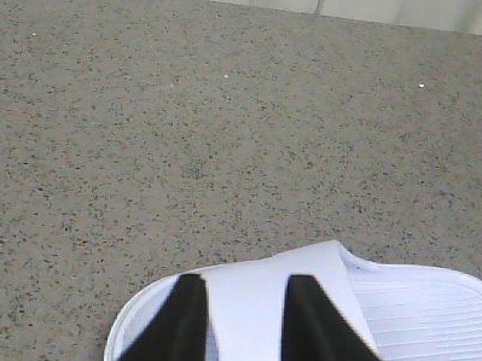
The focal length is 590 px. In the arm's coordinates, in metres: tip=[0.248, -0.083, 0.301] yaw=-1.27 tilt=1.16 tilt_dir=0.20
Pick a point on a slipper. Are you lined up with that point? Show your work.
Slipper: at (437, 325)
Going straight down, the gripper lands: below the image
Error right in the image ≈ 0.151 m
Error up in the image ≈ 0.107 m
Image right, in the arm's axes = (cos(yaw), sin(yaw)) = (cos(-1.27), sin(-1.27)) = (0.296, -0.955)
Image up, in the arm's axes = (-sin(yaw), cos(yaw)) = (0.955, 0.296)
Move = error right × image right + error up × image up = 0.151 × (0.296, -0.955) + 0.107 × (0.955, 0.296) = (0.147, -0.113) m
New position = tip + move = (0.248, -0.083) + (0.147, -0.113) = (0.395, -0.196) m
Length of the move = √(0.147² + (-0.113)²) = 0.185 m
Lined up (within 0.02 m)? 0.185 ≥ 0.02, so no
